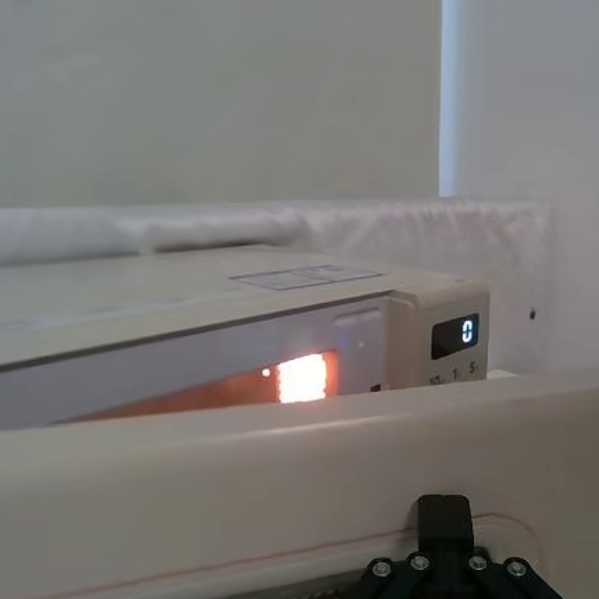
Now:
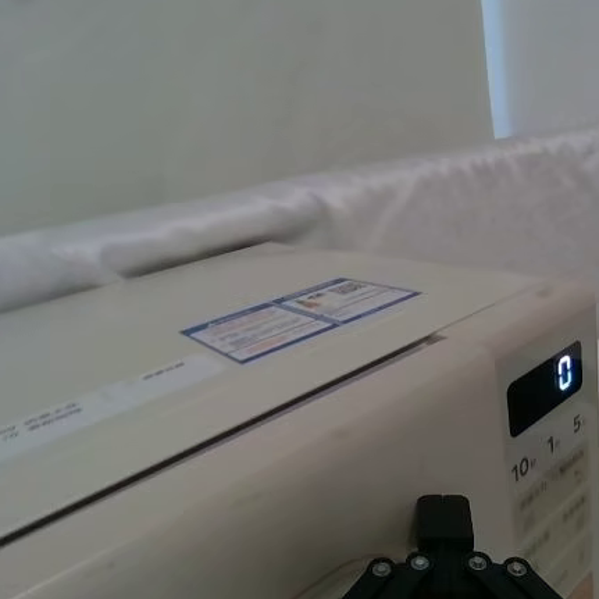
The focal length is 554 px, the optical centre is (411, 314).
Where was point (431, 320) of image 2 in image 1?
[391, 285]
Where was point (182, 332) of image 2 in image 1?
[229, 278]
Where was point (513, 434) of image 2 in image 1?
[432, 357]
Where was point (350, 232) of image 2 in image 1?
[322, 248]
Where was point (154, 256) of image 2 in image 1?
[179, 240]
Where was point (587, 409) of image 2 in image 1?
[479, 360]
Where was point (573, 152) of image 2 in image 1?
[499, 216]
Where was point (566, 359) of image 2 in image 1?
[469, 322]
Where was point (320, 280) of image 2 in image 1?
[314, 264]
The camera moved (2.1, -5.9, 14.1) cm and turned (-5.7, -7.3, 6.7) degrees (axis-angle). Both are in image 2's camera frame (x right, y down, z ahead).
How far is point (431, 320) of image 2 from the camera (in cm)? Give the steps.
In image 1: (391, 285)
Lens distortion: small
With the camera's turn undone = (391, 285) rotated by (5.7, 7.3, -6.7) degrees = (455, 228)
Parallax in y = 228 - 320 = -92 px
Pixels from centre = 228 - 314 = -86 px
Depth = (focal length · move down - pixels from centre · move ahead) / parallax = (554 · (-5.9) - (-86) · 14.1) / (-92) = (-3268.6 - (-1212.6)) / (-92) = -2056 / (-92) = 22.3 cm
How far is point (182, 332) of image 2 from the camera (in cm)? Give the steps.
In image 1: (229, 278)
Lens distortion: small
With the camera's turn undone = (229, 278) rotated by (5.7, 7.3, -6.7) degrees = (297, 241)
Parallax in x = 297 - 182 = 115 px
Pixels from centre = 297 - 411 = -114 px
Depth = (focal length · move right - pixels from centre · move ahead) / parallax = (554 · 2.1 - (-114) · 14.1) / 115 = (1163.4 - (-1607.4)) / 115 = 2770.8 / 115 = 24.1 cm
